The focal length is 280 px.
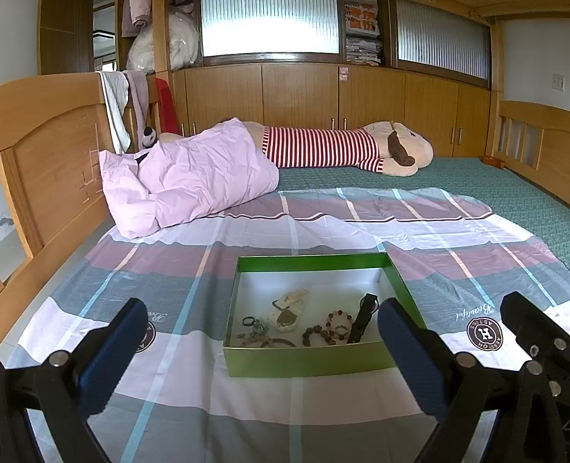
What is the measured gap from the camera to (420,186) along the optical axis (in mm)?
1030

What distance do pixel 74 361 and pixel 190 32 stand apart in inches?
58.72

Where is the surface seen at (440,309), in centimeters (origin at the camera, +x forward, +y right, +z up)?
(45.9, 29.3, -14.8)

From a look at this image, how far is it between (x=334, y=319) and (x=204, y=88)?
4.070 ft

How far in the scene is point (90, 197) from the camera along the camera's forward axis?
0.636 metres

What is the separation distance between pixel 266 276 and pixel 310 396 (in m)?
0.241

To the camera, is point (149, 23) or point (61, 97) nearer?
point (61, 97)

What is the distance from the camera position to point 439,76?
4.238 ft

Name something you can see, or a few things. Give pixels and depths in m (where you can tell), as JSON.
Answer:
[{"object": "green box", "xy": [308, 362], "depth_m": 0.341}, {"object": "bed", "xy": [538, 198]}]

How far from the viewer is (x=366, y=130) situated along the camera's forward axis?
4.131ft

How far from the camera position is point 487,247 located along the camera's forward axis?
2.055 feet

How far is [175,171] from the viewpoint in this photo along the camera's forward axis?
29.84 inches

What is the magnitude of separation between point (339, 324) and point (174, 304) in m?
0.295

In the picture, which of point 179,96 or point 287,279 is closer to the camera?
point 287,279

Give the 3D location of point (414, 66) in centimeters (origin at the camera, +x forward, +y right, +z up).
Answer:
(126.9, 74.3, 90.2)

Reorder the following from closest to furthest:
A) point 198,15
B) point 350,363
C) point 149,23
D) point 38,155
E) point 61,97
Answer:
point 350,363 < point 38,155 < point 61,97 < point 149,23 < point 198,15

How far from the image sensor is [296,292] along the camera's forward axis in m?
0.441

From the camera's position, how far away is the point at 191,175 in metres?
0.761
